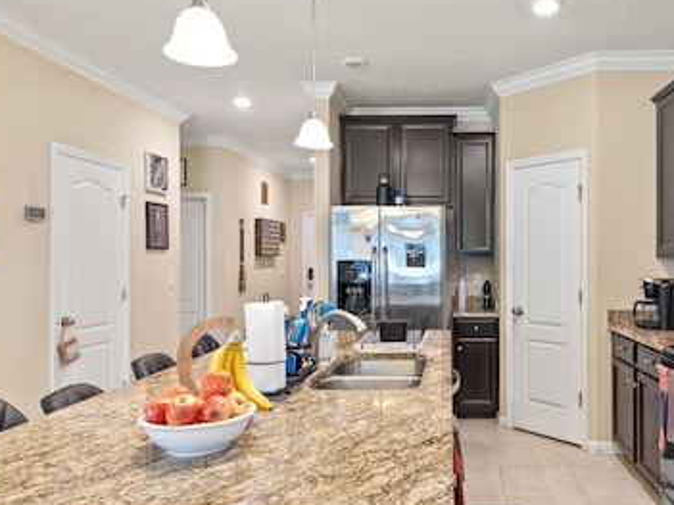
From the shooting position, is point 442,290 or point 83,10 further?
point 442,290

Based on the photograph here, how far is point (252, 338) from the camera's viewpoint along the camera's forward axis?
191 centimetres

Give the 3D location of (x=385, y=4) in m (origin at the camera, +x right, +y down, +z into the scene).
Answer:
(0.28, -1.35, 3.08)

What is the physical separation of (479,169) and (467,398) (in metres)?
1.96

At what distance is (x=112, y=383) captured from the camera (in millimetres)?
4620

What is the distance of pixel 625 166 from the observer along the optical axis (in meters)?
3.55

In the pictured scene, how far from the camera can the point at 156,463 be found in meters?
1.33

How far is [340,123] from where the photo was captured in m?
5.05

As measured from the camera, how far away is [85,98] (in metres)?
4.36

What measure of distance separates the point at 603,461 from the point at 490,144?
9.00 feet

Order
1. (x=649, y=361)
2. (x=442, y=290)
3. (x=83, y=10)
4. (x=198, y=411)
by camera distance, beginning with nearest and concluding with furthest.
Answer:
(x=198, y=411) → (x=649, y=361) → (x=83, y=10) → (x=442, y=290)

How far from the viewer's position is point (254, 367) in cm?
191

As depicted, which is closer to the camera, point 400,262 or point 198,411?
point 198,411

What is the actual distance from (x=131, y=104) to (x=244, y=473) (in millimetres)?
4338

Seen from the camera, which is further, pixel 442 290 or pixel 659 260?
pixel 442 290

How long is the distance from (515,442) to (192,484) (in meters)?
3.21

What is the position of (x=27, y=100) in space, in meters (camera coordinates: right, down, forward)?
(-1.81, -0.91, 3.80)

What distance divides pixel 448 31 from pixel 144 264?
3200 mm

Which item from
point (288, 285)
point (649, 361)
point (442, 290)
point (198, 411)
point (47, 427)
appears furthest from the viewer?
point (288, 285)

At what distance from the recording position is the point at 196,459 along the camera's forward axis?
4.40 feet

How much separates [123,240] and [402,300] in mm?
2216

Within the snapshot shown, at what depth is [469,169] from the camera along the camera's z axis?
4.83 metres

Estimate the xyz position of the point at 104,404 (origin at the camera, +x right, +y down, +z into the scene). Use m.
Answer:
(-0.73, 0.49, 1.97)
